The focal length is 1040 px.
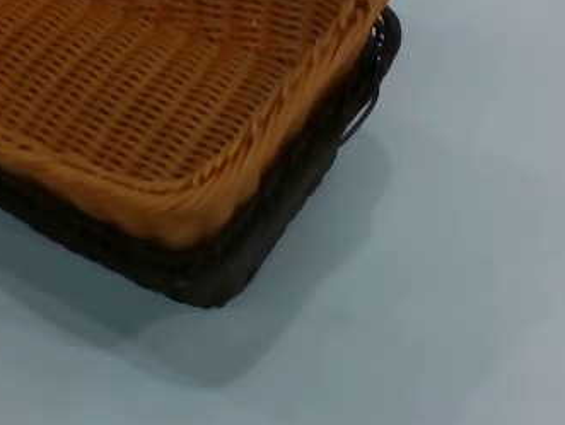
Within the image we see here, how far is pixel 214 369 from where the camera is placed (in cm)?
53.3

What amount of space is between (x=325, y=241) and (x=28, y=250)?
0.168m

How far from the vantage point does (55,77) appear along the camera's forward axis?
1.945 ft

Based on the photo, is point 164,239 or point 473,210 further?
point 473,210

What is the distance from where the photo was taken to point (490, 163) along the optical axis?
61.6 centimetres

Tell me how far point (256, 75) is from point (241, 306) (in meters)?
0.127

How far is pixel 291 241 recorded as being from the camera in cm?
58.2

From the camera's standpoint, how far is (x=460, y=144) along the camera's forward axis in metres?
0.625

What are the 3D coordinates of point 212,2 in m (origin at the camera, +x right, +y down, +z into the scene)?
(-0.039, -0.117, 0.587)

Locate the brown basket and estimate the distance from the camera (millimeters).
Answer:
(74, 26), 617 millimeters

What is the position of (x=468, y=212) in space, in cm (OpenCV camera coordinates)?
(10.3, 0.0, 59.4)

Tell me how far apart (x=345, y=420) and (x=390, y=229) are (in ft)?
0.396

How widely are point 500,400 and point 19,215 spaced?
25.3cm

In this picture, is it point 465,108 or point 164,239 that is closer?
point 164,239

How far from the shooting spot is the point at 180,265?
463 millimetres

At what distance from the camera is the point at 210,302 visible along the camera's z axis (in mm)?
529

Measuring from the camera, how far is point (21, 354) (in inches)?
21.13

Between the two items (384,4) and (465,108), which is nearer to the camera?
(384,4)
